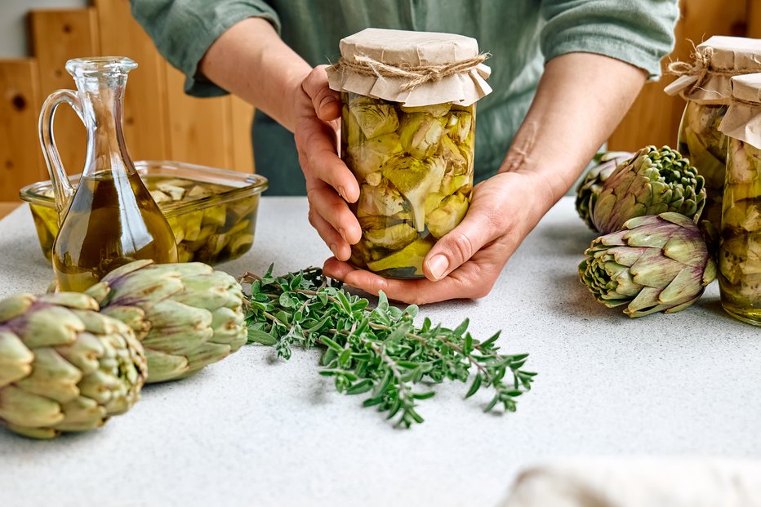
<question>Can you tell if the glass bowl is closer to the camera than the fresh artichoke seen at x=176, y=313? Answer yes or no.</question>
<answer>no</answer>
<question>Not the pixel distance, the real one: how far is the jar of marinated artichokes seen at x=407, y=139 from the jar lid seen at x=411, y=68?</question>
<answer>approximately 2.0 inches</answer>
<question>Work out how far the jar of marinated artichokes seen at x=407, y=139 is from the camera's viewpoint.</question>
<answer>approximately 31.4 inches</answer>
